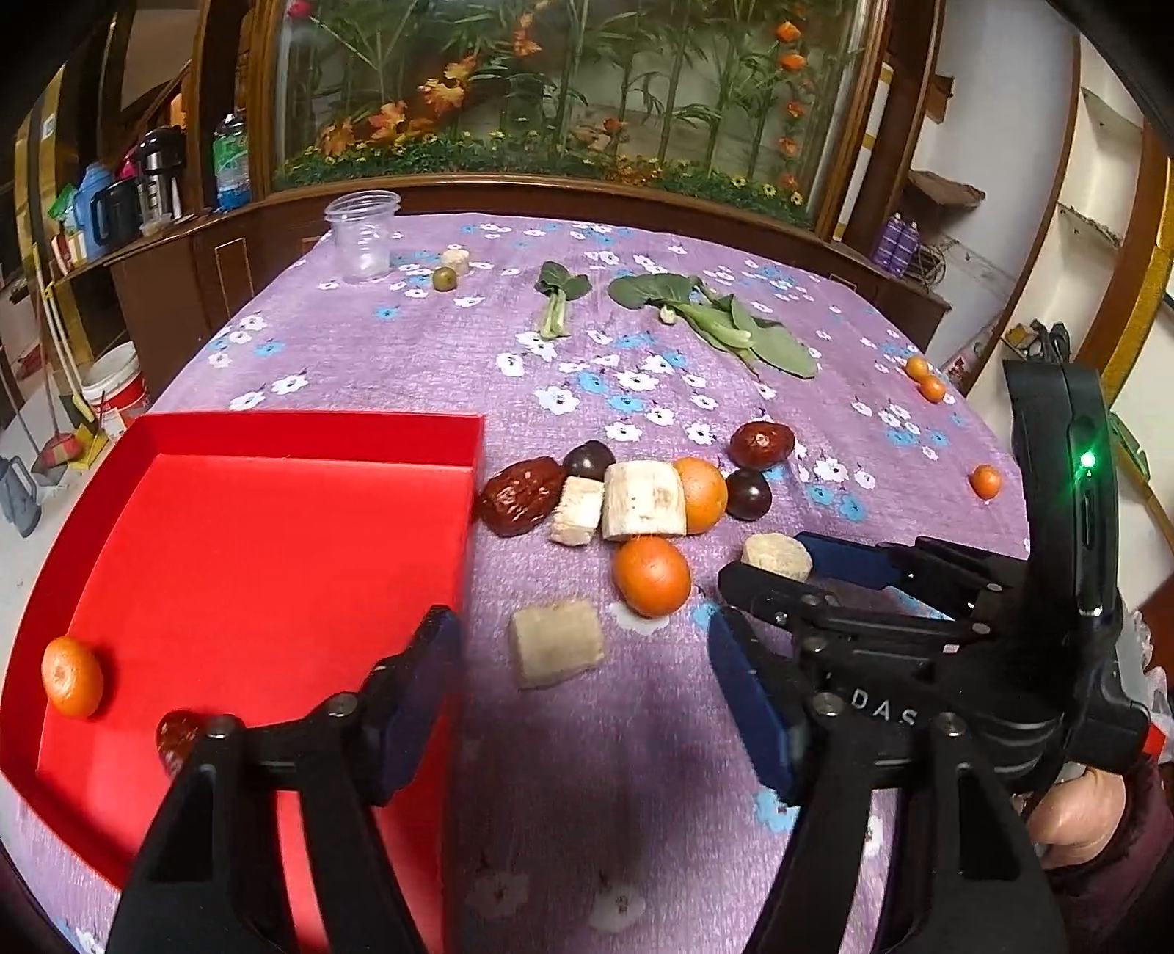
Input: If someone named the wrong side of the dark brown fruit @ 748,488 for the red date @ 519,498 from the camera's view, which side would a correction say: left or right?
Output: left
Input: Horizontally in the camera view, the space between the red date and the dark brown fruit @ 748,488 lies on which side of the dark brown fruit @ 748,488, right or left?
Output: left
